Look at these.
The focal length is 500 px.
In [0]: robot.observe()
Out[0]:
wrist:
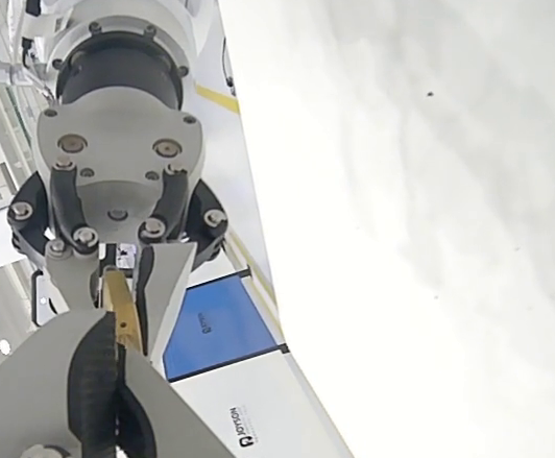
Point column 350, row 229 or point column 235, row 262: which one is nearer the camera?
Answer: point column 350, row 229
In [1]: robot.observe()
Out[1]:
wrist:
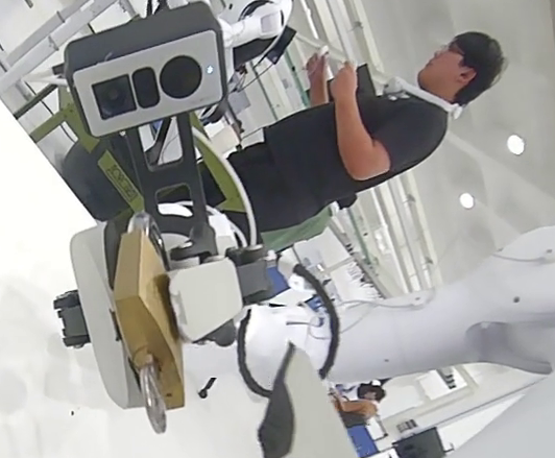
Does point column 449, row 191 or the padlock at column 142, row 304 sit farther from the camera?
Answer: point column 449, row 191
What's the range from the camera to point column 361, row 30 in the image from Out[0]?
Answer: 356mm
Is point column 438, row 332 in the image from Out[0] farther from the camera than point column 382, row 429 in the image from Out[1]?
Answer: no
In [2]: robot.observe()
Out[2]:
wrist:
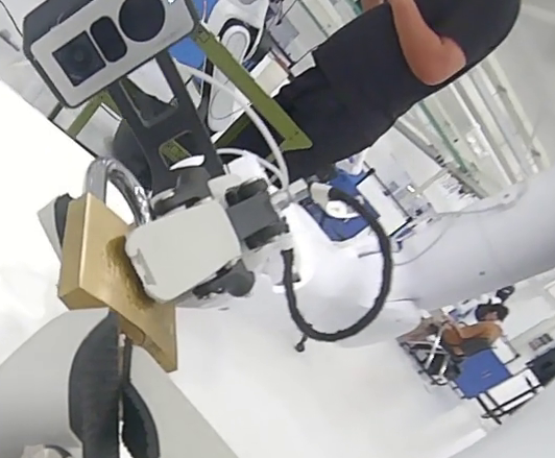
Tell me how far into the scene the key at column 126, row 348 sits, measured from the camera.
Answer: 120mm
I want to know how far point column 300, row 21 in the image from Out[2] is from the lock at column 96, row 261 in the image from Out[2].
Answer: 5935mm
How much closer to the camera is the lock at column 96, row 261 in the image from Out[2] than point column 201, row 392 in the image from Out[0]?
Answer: 3459mm
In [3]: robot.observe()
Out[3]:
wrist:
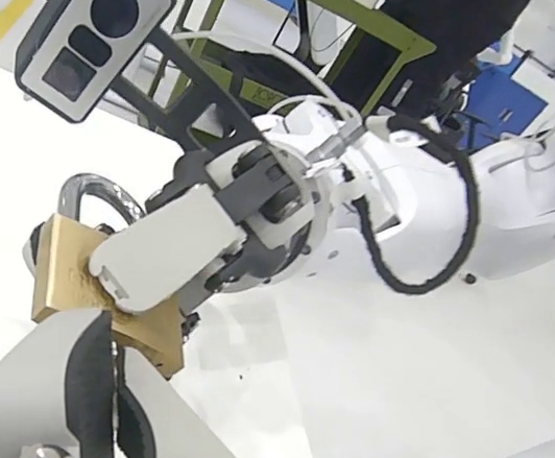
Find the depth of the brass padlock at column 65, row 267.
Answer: 118mm
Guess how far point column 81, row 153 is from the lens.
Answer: 520mm
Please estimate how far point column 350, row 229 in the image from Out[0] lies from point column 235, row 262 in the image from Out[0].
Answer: 4850mm
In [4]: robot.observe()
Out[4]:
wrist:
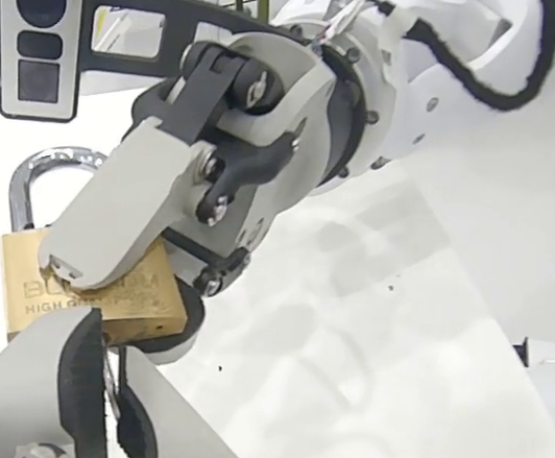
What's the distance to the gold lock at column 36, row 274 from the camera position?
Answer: 116mm
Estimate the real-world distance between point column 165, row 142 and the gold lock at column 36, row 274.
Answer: 47mm
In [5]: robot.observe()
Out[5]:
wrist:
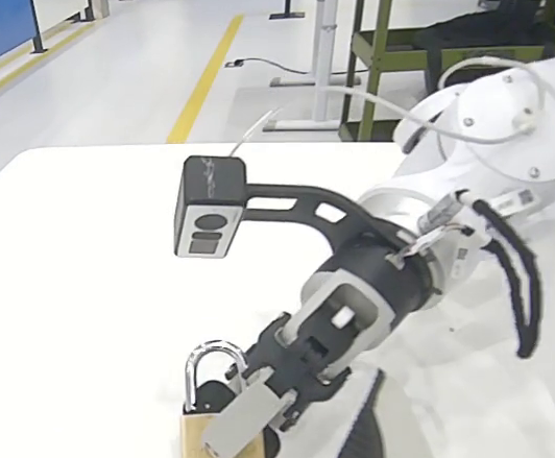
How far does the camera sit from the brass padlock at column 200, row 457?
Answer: 251mm
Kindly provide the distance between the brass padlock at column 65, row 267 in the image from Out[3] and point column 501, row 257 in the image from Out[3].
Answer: 498mm
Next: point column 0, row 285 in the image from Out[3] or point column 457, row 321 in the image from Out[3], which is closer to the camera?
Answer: point column 0, row 285 in the image from Out[3]
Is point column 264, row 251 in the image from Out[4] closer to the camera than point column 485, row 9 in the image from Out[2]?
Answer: yes
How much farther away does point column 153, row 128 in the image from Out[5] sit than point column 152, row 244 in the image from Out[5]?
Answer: 2258mm
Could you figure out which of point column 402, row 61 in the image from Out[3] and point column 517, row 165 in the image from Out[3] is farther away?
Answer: point column 402, row 61 in the image from Out[3]
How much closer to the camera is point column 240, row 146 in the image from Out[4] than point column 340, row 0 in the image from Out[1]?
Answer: 5728mm
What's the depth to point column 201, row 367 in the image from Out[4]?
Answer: 295mm
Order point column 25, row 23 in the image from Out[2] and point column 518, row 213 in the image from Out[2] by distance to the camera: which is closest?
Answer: point column 25, row 23 in the image from Out[2]
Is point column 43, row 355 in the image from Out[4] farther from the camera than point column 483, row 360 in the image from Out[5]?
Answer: no
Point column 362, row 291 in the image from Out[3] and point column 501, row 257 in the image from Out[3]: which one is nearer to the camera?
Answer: point column 501, row 257 in the image from Out[3]
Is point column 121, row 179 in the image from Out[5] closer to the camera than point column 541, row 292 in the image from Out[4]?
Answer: yes
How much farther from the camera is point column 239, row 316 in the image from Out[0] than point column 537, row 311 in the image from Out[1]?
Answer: 3910mm
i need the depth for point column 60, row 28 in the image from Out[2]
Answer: 201mm
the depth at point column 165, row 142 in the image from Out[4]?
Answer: 134mm
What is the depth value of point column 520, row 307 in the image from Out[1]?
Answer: 545mm
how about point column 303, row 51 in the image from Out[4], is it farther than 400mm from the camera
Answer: no
